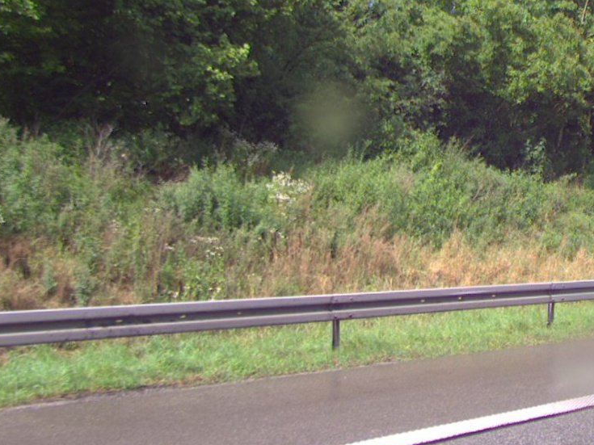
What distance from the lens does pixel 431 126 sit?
72.0 feet

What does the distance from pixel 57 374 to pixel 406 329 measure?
4.76 m

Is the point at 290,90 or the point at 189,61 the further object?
the point at 290,90

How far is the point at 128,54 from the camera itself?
56.4ft

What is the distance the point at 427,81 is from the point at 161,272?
9442mm

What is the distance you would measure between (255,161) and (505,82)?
820cm

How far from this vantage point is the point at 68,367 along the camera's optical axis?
8468 mm

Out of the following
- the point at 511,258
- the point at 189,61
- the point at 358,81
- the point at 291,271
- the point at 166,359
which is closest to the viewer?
the point at 166,359

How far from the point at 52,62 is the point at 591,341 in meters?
10.1

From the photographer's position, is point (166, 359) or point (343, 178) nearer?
point (166, 359)

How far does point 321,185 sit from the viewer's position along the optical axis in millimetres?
15734

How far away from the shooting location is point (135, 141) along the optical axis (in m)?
15.2

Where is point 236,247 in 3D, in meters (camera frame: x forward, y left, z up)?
(13.45, 0.95, -0.39)

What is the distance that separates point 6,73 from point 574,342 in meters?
10.9

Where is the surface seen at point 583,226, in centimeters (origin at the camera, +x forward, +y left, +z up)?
(1886, -700, -10)

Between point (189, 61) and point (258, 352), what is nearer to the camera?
point (258, 352)

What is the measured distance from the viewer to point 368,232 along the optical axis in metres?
14.5

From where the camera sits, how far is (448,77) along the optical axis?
67.4 ft

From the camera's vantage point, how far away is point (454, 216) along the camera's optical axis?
16866 mm

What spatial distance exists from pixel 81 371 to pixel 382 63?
14041 millimetres

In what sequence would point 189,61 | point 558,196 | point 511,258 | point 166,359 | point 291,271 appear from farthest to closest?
point 558,196 > point 511,258 > point 189,61 > point 291,271 > point 166,359

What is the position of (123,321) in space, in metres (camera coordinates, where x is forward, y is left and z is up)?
(8.31, 1.69, -0.94)

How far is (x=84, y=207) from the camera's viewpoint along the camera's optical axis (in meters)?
12.9
